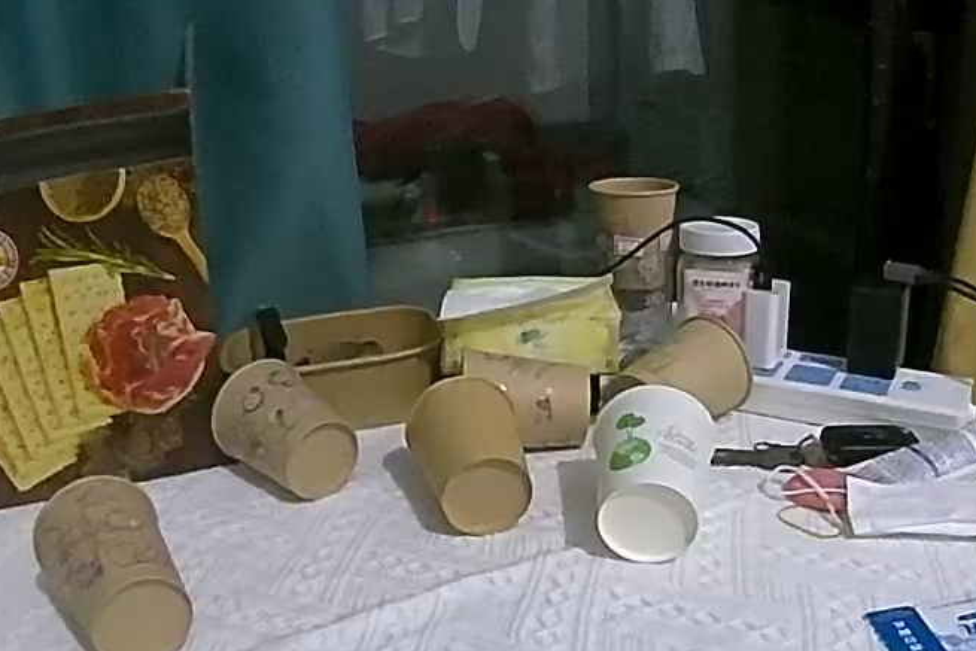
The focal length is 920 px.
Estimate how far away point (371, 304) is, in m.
0.75
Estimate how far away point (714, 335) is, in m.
0.62
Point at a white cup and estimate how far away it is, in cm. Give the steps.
Pixel: (656, 440)
Opposite edges: (652, 385), (652, 562)
Apparent span = 562 − 385 = 177 px
True span ≈ 10.1 cm
Distance = focal length × true span ÷ apparent span = 920 × 10.1 ÷ 177 = 52.5 cm
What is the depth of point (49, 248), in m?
0.52
